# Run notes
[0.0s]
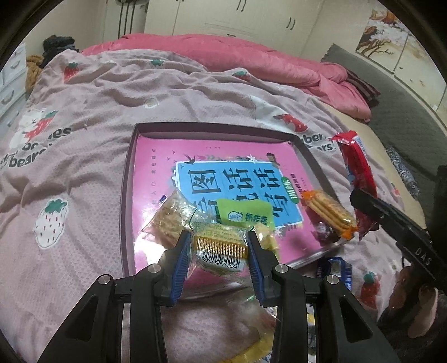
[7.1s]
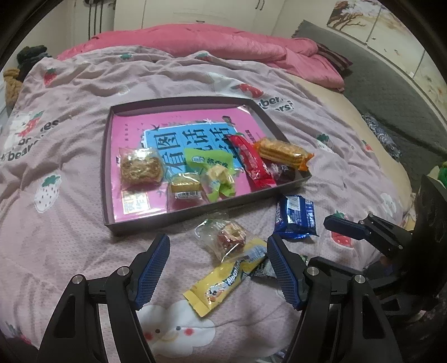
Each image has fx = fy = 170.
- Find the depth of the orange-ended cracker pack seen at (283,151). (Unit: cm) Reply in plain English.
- About 25.2 centimetres.
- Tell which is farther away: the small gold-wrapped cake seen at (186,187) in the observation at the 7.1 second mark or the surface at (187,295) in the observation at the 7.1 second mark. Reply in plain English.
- The small gold-wrapped cake seen at (186,187) in the observation at the 7.1 second mark is further away.
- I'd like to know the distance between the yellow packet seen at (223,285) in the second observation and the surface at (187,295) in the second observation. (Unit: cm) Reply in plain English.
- Roughly 3.9 centimetres.
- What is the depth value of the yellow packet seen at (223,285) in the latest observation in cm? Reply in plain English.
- 15.0 centimetres or so.
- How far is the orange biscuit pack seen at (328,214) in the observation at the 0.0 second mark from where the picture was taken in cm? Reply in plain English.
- Roughly 20.6 centimetres from the viewpoint.
